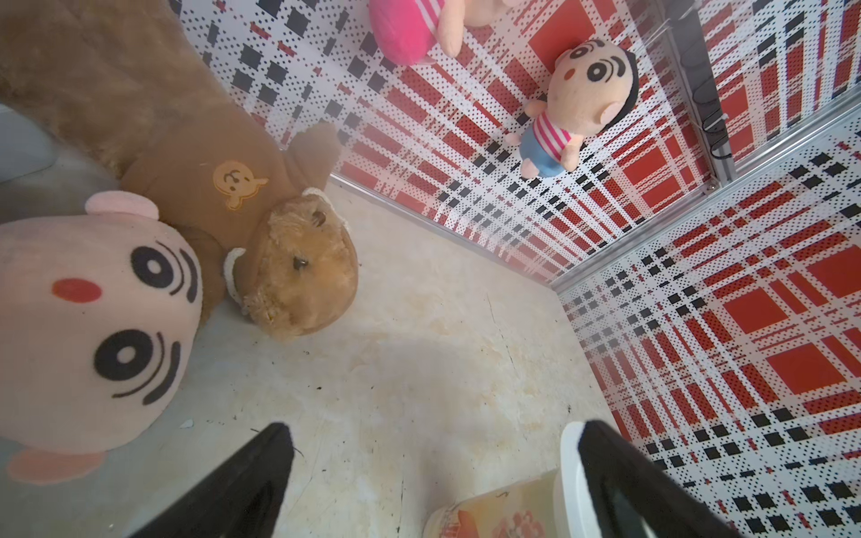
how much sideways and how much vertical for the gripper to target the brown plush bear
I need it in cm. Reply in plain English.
Just 22.0 cm to the left and 10.5 cm up.
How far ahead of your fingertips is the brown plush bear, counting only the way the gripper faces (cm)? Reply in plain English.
Approximately 17.1 cm.
